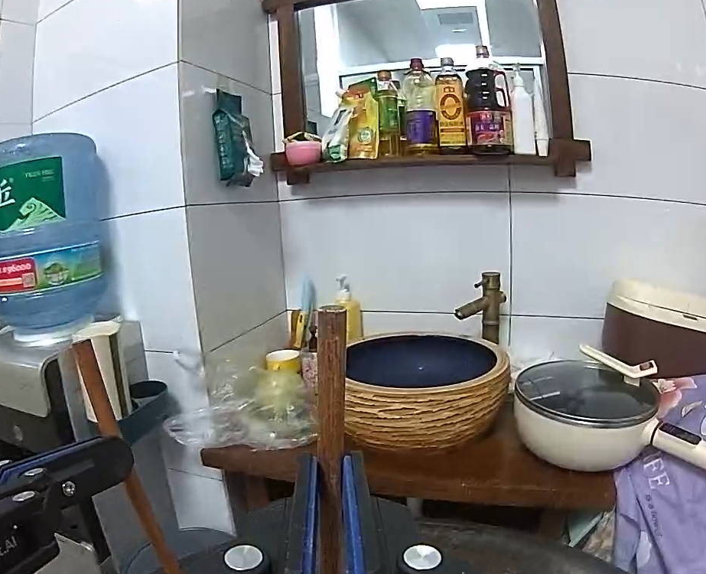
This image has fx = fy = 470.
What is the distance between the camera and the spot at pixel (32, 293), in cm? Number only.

73.6

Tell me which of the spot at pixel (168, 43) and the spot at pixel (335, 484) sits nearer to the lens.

spot at pixel (335, 484)

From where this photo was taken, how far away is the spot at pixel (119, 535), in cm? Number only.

82.4

